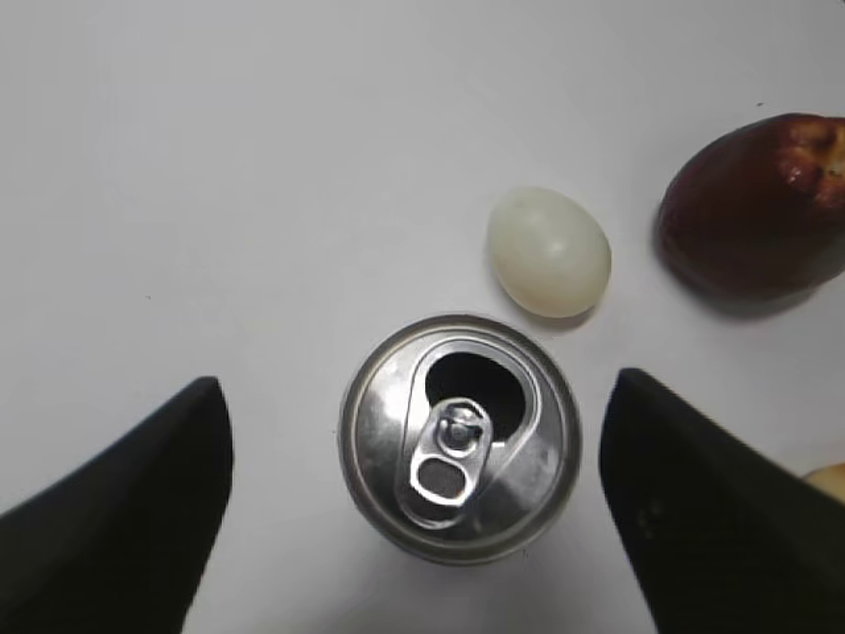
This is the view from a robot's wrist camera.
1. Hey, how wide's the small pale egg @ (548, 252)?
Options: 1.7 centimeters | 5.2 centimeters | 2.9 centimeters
5.2 centimeters
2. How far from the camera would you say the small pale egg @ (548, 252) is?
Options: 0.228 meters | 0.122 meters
0.228 meters
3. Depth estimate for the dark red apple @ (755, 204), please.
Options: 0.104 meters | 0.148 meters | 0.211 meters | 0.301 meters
0.211 meters
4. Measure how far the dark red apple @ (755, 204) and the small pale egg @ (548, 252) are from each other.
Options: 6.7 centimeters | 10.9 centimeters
6.7 centimeters
